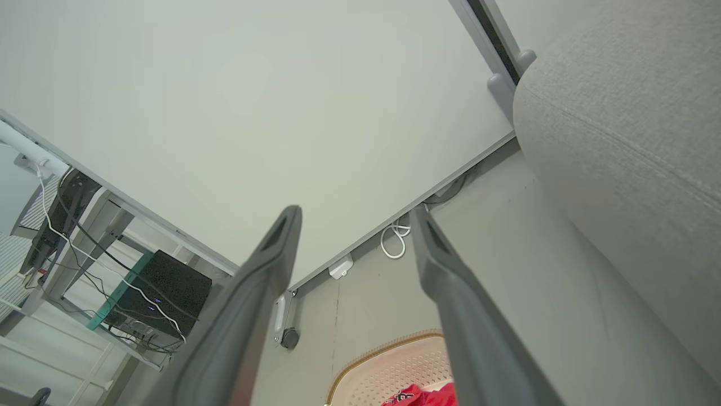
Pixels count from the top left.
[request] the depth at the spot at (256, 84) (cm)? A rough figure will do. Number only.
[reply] 64
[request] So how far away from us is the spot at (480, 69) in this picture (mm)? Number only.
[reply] 638
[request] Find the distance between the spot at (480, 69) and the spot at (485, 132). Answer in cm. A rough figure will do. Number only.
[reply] 16
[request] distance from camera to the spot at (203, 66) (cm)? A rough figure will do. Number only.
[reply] 61
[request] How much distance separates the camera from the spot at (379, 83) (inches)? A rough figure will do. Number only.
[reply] 26
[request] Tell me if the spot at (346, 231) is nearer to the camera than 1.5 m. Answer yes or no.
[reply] Yes
